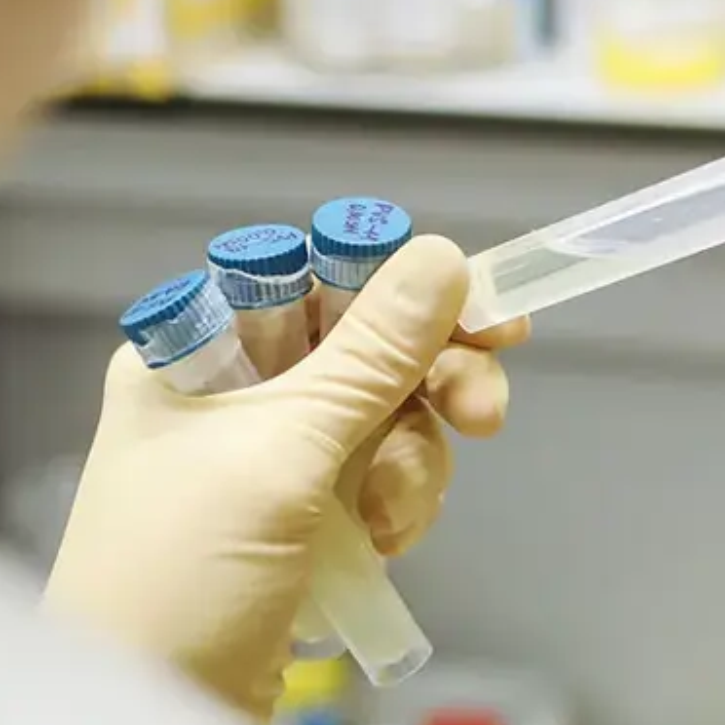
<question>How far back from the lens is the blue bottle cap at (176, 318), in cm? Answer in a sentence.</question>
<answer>The camera is 59.3 cm from the blue bottle cap at (176, 318).</answer>
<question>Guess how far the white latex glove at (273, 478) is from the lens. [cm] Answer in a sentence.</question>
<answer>The depth is 60.4 cm.</answer>
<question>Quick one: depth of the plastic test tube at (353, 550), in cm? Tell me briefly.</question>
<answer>62.6 cm, roughly.</answer>
